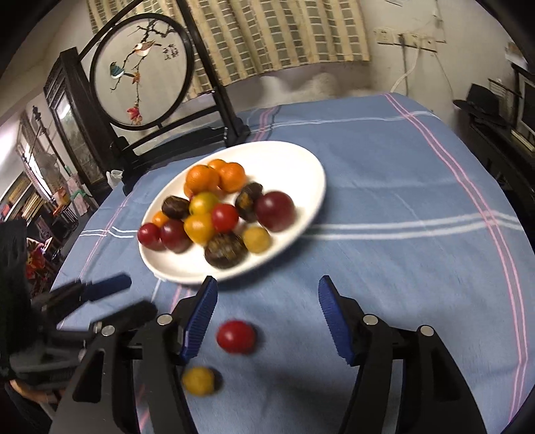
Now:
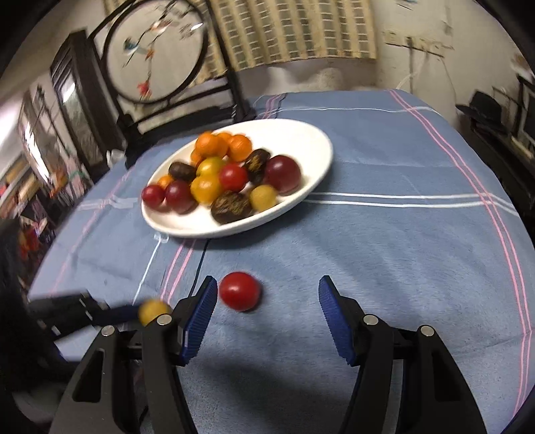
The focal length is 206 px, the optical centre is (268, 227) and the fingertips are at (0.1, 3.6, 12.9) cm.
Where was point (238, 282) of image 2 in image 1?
[234, 330]
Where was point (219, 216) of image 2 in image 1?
[213, 260]
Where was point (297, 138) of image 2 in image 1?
[289, 164]
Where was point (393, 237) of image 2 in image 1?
[390, 274]
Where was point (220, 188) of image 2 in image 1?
[213, 230]
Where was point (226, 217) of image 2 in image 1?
[220, 261]
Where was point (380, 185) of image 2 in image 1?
[377, 212]
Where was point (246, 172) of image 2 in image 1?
[238, 210]
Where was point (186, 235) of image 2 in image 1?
[181, 281]
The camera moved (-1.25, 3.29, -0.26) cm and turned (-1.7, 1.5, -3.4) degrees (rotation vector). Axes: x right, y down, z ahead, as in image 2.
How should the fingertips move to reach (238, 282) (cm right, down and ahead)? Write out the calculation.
Same point in image 1: (234, 330)
Lens distortion: too large to triangulate
Depth by eye ≈ 14.1 cm
Right of the camera ≈ -2.1 cm
Down from the camera ≈ 4.0 cm
Offset = (right, down, depth) - fingertips = (-2.1, 4.0, 14.1) - (0.1, 3.6, 12.9) = (-2.2, 0.4, 1.2) cm
Between the fingers? maybe
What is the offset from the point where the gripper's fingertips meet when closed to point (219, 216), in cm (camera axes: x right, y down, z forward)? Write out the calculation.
Same point in image 1: (213, 260)
Lens distortion: small
With the camera's turn undone = (213, 260) rotated by (1.7, -1.5, 3.4) degrees = (206, 251)
Disparity in y = 251 - 216 = 35 px
Pixels from centre = 251 - 227 = 24 px
Depth = (focal length × move down - pixels from centre × move ahead) / disparity = (206 × 3.29 - 24 × (-0.26)) / 35 = (677.74 - (-6.24)) / 35 = 683.98 / 35 = 19.5 cm
Right of the camera = (x - centre x) × depth / focal length = (219 - 268) × 19.5 / 206 = -4.6 cm
Down from the camera = (y - centre y) × depth / focal length = (216 - 227) × 19.5 / 206 = -1.0 cm
Offset = (right, down, depth) - fingertips = (-4.6, -1.0, 19.5) - (0.1, 3.6, 12.9) = (-4.7, -4.6, 6.6) cm
Between the fingers? no
